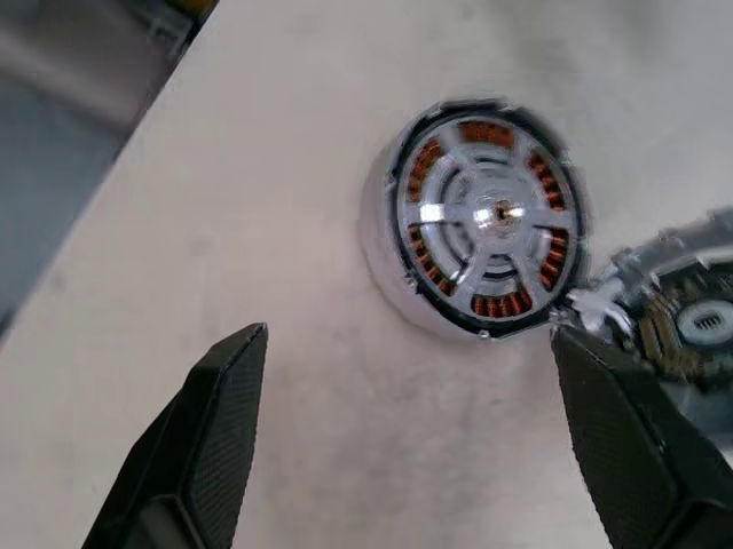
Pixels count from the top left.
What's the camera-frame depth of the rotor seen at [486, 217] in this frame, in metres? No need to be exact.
0.17 metres
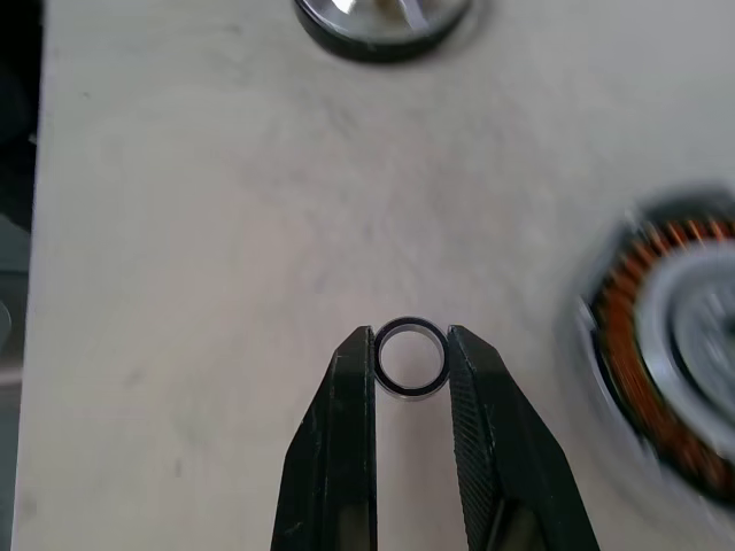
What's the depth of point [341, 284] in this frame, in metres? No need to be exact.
0.15 metres
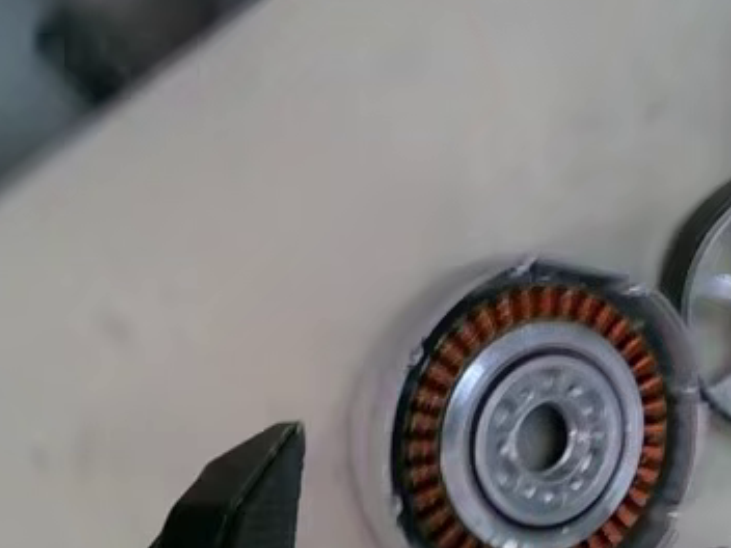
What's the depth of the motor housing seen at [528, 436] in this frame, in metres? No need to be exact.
0.21 metres
